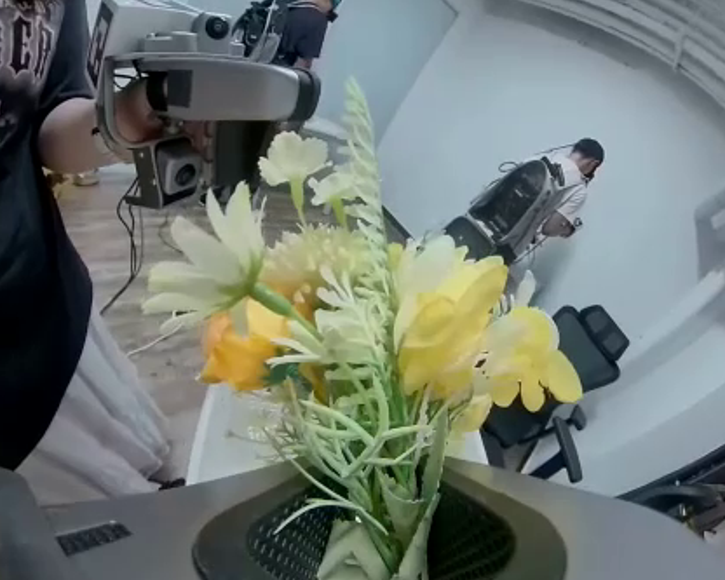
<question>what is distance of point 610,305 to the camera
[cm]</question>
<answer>The distance from the camera to point 610,305 is 152.4 cm.</answer>
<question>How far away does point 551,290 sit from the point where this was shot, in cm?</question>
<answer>From the lens, point 551,290 is about 188.6 cm away.</answer>
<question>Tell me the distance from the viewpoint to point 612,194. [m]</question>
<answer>Relative to the camera, point 612,194 sits at a depth of 1.449 m.</answer>
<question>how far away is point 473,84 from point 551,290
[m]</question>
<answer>Going straight from point 551,290 to point 473,84 covers 2.030 m.</answer>
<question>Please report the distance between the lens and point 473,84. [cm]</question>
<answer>Point 473,84 lies at roughly 208.5 cm from the camera.</answer>
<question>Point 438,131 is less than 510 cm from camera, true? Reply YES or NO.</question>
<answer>YES.</answer>
